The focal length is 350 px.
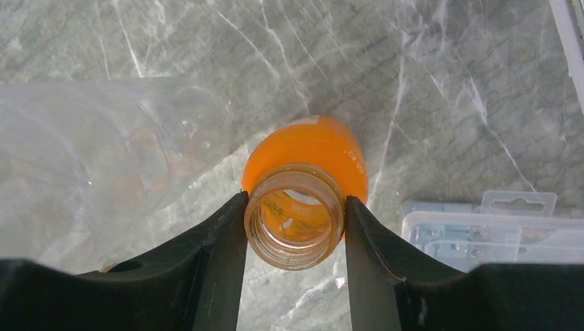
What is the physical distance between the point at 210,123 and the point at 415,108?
0.132 metres

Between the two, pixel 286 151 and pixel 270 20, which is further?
pixel 270 20

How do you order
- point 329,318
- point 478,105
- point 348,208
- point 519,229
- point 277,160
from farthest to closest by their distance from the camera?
point 329,318 > point 478,105 > point 519,229 > point 277,160 > point 348,208

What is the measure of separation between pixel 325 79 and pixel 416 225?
109 mm

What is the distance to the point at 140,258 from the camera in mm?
84

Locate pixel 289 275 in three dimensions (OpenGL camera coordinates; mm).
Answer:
(-2, -84, -269)

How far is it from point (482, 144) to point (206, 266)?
0.207m

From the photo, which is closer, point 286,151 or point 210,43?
point 286,151

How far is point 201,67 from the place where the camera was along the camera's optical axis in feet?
0.773

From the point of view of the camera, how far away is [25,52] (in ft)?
0.812

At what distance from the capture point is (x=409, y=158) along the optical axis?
0.771ft

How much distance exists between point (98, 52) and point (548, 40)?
29.3 centimetres

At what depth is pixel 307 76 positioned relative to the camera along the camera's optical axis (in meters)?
0.229

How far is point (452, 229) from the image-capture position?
20.6 cm

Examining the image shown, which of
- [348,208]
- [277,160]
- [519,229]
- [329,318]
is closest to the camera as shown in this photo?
[348,208]

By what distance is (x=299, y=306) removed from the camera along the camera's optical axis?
275 millimetres

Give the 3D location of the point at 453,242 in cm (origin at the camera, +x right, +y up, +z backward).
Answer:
(9.9, -4.7, -20.9)

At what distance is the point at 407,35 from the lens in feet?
0.706

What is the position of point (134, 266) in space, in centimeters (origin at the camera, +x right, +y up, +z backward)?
(-3.3, -2.1, -7.6)

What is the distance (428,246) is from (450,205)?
0.042 m

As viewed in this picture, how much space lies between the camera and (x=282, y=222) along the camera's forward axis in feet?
0.479

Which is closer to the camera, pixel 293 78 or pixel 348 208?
pixel 348 208

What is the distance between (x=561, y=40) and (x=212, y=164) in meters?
0.240
